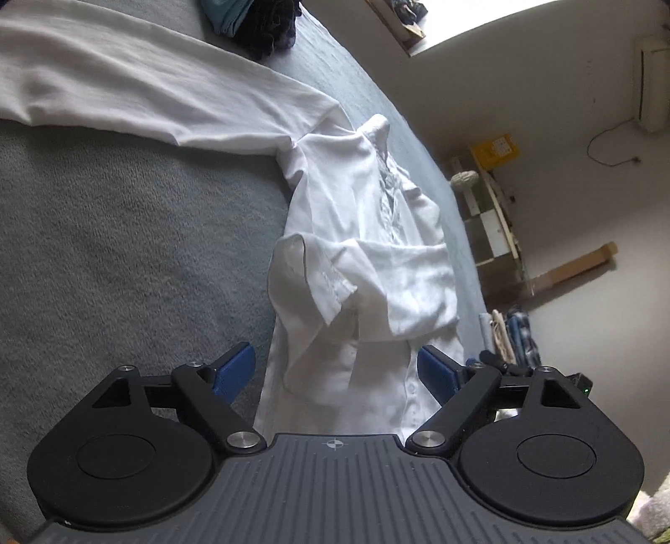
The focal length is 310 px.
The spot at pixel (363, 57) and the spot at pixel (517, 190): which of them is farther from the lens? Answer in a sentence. Between the spot at pixel (363, 57) and the spot at pixel (517, 190), the object deeper in the scene is the spot at pixel (517, 190).
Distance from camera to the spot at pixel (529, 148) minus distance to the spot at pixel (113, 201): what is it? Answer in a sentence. Behind the spot at pixel (113, 201), at a greater camera distance, sits the spot at pixel (529, 148), by 1.67 metres.
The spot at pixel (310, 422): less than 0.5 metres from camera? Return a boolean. true
